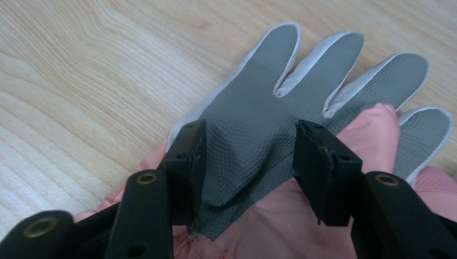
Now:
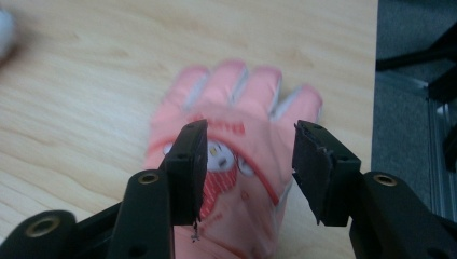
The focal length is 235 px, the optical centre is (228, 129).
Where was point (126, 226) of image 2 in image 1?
on the gripper
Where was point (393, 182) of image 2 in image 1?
on the gripper
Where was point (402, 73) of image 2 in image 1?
out of view
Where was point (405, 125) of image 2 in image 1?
out of view
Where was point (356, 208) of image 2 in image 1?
on the gripper
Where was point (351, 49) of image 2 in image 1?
out of view
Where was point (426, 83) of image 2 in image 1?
out of view
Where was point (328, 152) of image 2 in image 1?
on the gripper
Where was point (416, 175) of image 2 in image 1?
out of view
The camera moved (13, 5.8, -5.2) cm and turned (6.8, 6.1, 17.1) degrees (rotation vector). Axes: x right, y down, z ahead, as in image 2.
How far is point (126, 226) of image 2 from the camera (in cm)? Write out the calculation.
Match in image 1: it moves with the camera, so can't triangulate
Depth ~ 5.2 cm
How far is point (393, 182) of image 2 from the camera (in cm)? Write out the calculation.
Match in image 1: it moves with the camera, so can't triangulate
Depth ~ 6.6 cm
